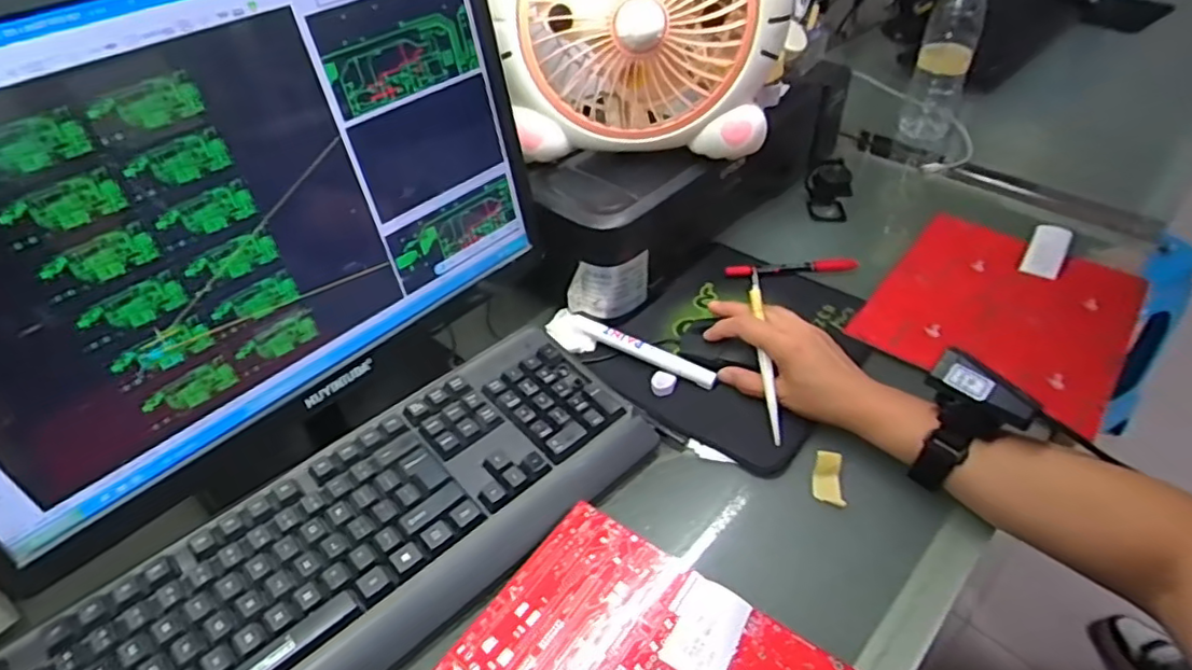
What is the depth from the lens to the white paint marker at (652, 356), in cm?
60.2
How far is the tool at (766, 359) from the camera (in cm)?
56.1
